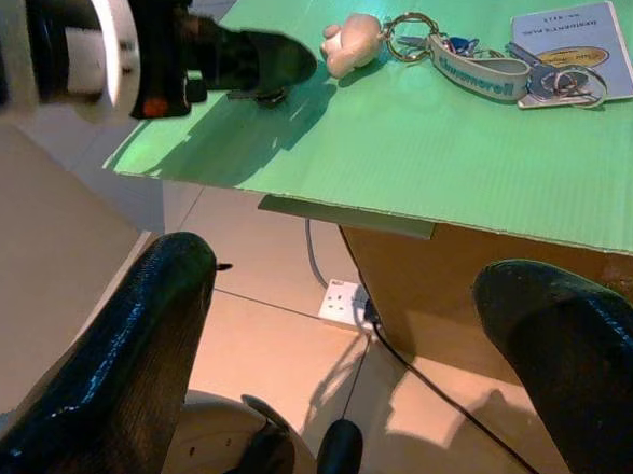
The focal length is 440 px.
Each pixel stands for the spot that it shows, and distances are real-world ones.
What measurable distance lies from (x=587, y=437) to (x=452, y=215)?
0.130 meters

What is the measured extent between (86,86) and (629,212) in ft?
0.728

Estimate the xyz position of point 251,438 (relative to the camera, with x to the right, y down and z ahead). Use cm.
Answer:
(-5.7, 17.7, 37.8)

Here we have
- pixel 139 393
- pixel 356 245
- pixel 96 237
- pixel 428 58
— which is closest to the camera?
pixel 139 393

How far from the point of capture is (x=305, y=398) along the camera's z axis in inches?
29.17

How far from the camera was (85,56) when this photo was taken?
16.8 centimetres

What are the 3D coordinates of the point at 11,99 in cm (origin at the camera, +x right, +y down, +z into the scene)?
(-10.8, -4.9, 15.3)

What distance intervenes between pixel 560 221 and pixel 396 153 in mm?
83

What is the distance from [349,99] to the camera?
0.843ft

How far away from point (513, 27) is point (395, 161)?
11.5 cm

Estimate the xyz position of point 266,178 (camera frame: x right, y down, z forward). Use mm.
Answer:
(-28, -32, 241)

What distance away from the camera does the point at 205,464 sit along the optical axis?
31.8cm

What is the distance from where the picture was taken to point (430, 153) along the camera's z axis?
0.216m

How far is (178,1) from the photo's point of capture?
7.40 inches

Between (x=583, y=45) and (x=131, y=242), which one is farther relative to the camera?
(x=131, y=242)

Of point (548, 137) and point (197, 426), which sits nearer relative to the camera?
point (548, 137)

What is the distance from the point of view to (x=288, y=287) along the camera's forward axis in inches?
33.16

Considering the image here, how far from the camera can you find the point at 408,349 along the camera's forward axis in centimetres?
70.3

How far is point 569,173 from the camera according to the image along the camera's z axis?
0.186 m

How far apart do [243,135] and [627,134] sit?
0.199 meters

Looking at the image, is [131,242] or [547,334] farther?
[131,242]

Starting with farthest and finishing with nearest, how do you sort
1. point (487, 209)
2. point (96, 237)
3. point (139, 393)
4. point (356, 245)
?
point (96, 237)
point (356, 245)
point (487, 209)
point (139, 393)

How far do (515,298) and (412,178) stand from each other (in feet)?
0.425
